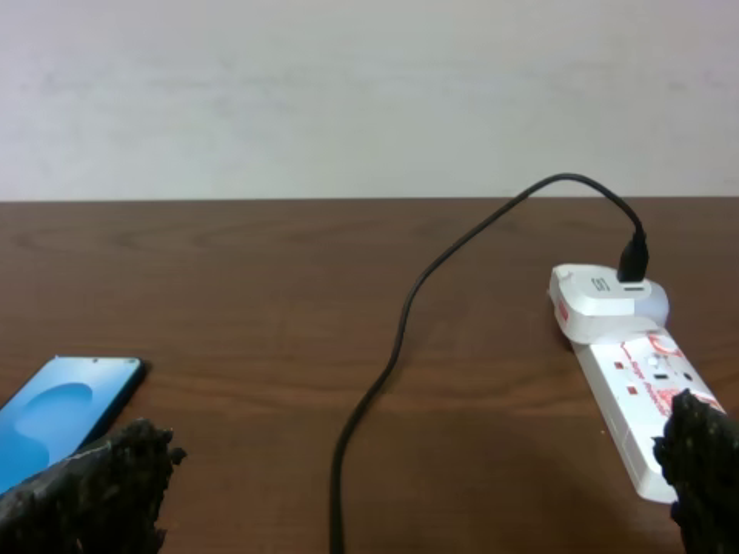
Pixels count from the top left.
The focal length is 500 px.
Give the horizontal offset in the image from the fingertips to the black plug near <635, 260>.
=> Right: 15.5 cm.
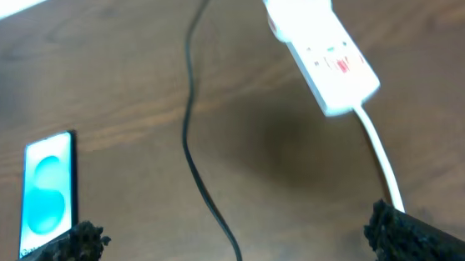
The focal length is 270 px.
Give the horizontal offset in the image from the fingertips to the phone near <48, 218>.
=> Left: 21.3 cm.
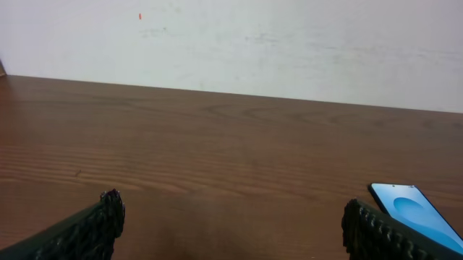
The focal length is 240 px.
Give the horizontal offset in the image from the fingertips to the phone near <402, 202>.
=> Right: 23.8 cm.
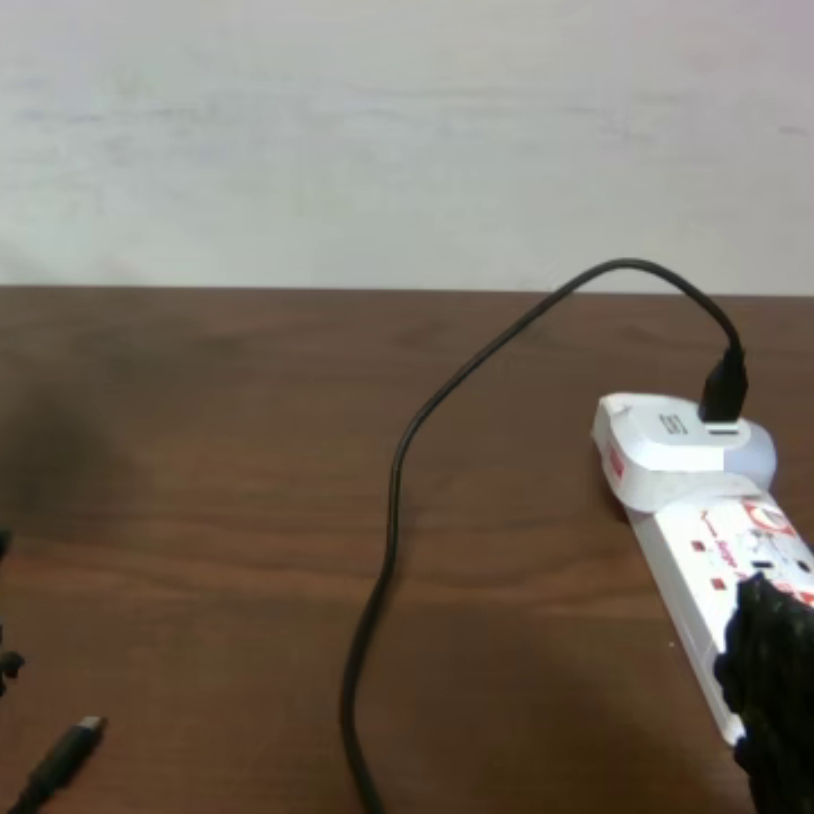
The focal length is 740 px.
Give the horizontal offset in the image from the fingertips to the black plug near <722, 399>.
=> Right: 16.6 cm.
